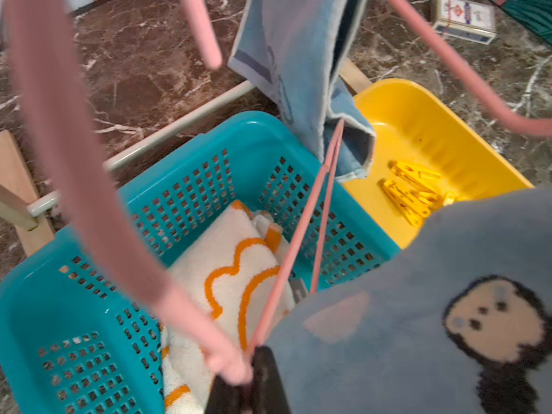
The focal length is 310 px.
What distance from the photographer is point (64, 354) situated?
0.229m

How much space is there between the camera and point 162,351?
26.8 cm

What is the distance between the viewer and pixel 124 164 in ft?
1.117

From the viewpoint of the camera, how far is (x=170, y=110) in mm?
377

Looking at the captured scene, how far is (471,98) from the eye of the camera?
46.4cm

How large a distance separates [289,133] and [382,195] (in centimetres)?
16.5

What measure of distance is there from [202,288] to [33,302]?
0.409 feet

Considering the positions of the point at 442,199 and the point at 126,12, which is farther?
the point at 126,12

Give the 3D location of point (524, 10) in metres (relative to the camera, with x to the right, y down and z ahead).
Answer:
(0.437, -0.329, 0.590)

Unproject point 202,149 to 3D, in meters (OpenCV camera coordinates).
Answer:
(-0.063, -0.046, 0.254)

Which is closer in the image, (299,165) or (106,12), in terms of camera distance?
(299,165)

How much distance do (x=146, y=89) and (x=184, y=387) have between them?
0.322 meters

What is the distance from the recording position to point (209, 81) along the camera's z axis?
40.0cm

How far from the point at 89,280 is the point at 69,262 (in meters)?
0.039

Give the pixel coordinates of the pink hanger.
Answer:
(71, 157)

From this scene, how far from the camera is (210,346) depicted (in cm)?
6.9

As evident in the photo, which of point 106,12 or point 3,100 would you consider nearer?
point 3,100

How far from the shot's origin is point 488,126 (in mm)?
451
